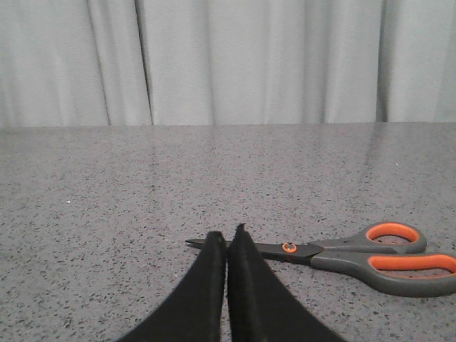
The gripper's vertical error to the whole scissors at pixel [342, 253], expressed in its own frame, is 0.084 meters down.
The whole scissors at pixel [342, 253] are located 0.167 meters from the end effector's fingertips.
